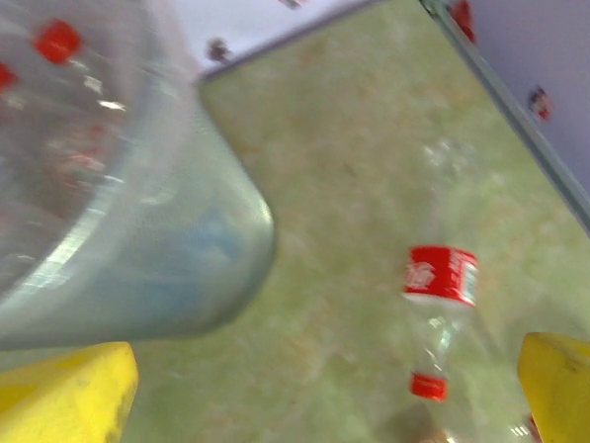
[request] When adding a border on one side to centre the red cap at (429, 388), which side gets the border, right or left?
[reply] Right
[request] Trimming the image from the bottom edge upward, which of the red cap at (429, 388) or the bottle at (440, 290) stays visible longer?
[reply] The bottle
